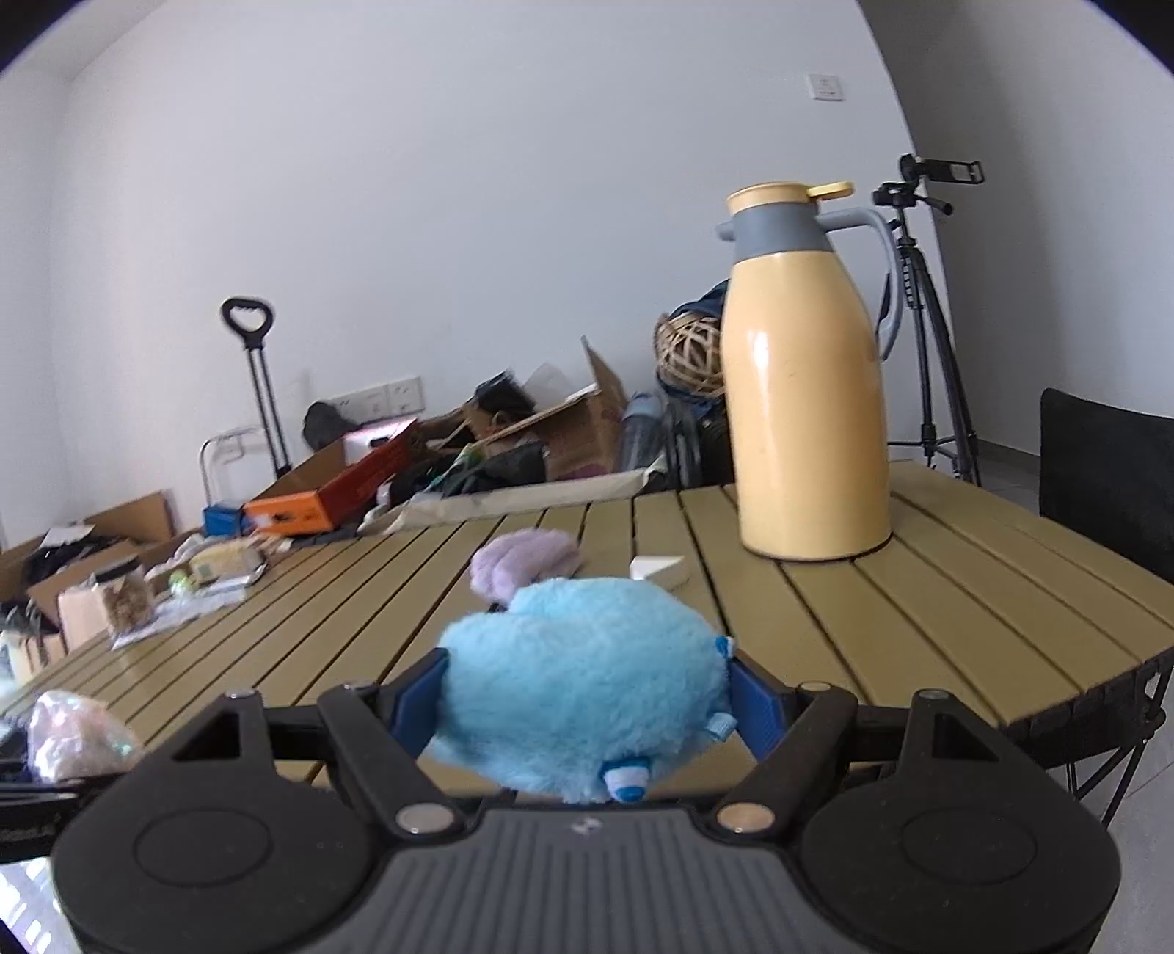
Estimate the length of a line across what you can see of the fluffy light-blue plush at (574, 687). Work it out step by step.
Real size ≈ 6.7 cm
Edges: (445, 671), (729, 707)
Size in the image = sqrt((729 - 445)^2 + (707 - 671)^2) = 286 px
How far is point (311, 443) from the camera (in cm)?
122.5
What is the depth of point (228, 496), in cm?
136.6
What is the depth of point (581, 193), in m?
1.11
